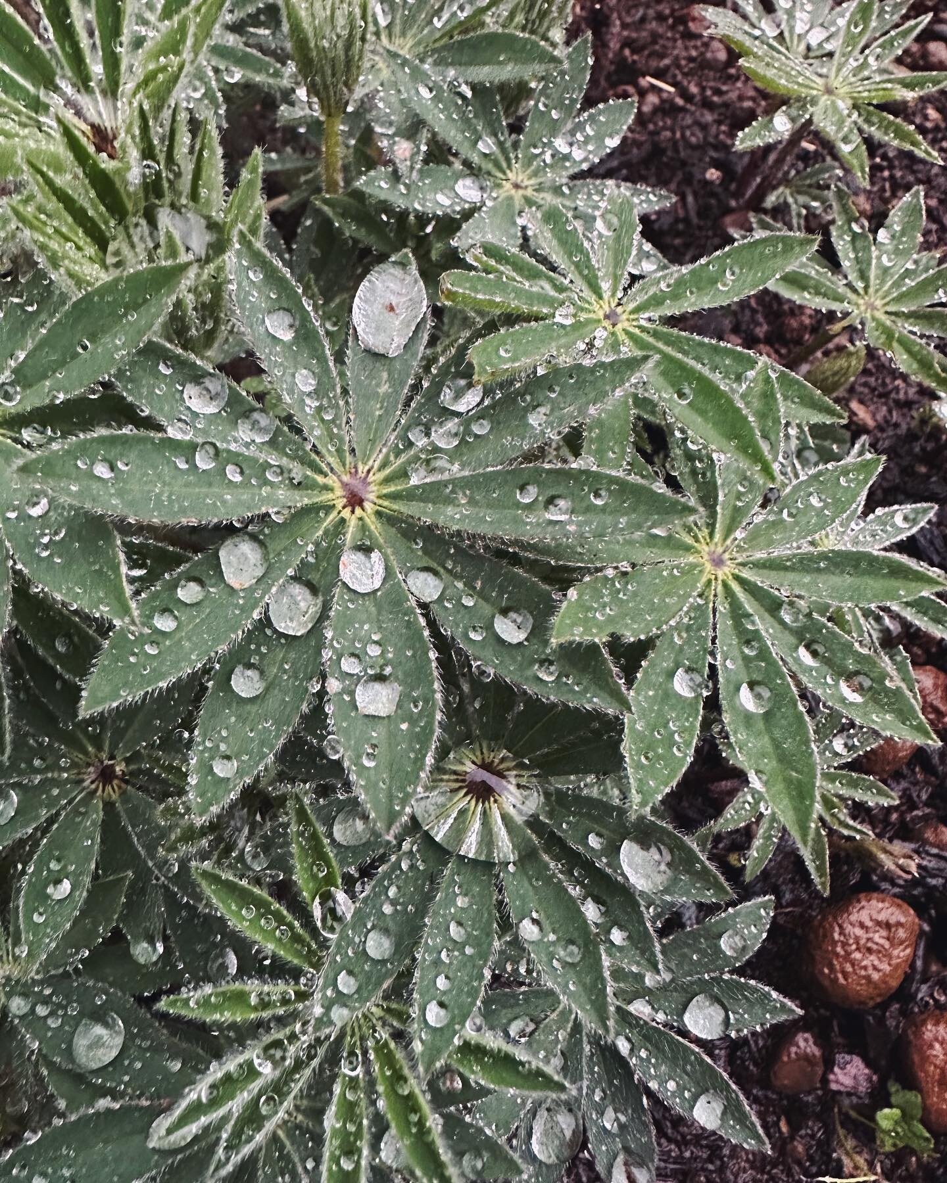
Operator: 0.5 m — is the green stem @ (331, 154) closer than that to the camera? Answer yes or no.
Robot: Yes
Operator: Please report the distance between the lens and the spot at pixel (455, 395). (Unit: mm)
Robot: 163 mm
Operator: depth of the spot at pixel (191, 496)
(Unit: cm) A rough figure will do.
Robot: 15 cm
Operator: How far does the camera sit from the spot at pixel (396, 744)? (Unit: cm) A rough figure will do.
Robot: 15 cm
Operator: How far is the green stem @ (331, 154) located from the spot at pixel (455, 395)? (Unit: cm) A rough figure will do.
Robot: 7 cm
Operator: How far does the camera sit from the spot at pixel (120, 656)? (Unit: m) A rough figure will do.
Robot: 0.15 m
